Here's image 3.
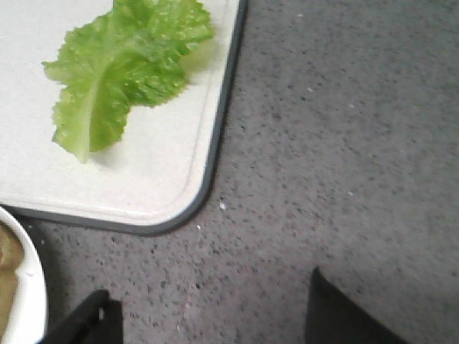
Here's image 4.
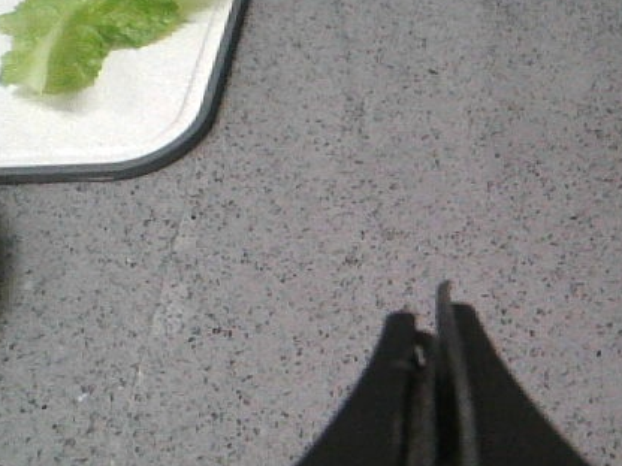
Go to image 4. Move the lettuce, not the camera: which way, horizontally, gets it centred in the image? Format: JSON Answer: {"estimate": "right"}
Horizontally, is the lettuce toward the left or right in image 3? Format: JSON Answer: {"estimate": "left"}
